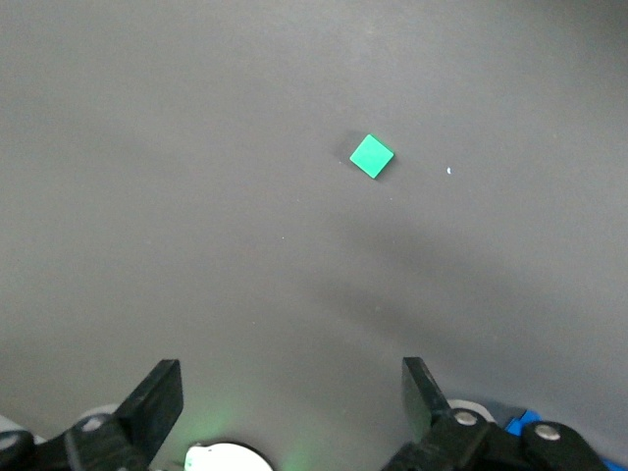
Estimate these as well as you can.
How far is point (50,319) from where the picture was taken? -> 63.6 centimetres
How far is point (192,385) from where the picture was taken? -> 61.6 centimetres
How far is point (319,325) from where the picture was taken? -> 53.7 centimetres
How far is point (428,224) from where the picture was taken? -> 46.7 centimetres
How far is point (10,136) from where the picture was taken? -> 54.8 centimetres
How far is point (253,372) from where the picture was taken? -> 58.4 centimetres
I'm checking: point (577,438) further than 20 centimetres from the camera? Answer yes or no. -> no
